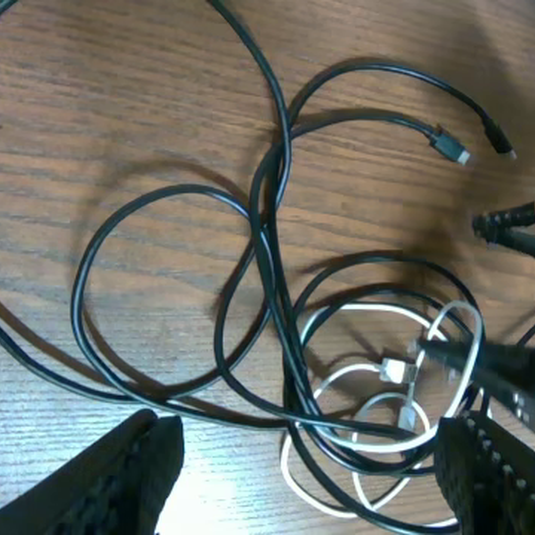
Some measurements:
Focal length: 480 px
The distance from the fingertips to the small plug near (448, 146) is 24.5 cm.
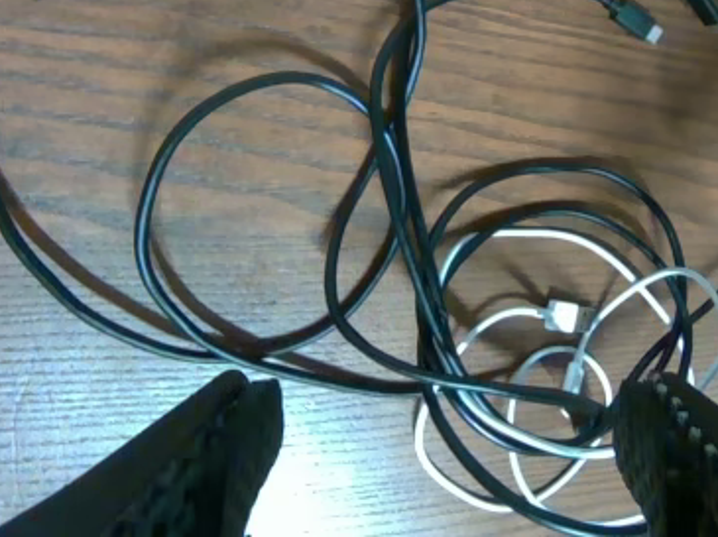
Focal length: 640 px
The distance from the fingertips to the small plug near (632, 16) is 24.4 cm.
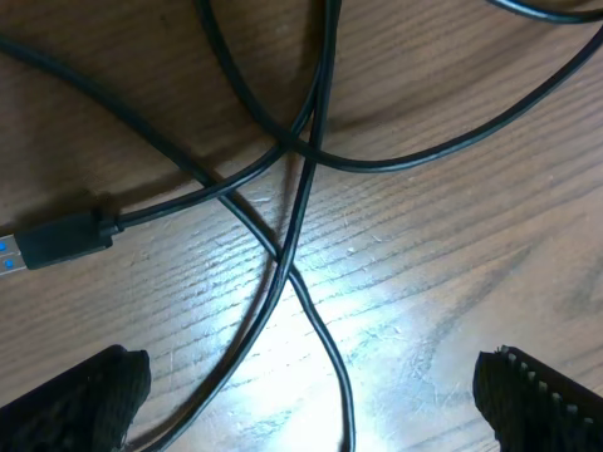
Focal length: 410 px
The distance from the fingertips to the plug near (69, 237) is 9.5 cm.
